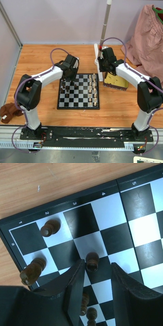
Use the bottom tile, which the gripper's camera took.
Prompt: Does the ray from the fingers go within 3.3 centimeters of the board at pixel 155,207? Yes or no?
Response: No

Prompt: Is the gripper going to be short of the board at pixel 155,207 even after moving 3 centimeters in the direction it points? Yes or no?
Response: Yes

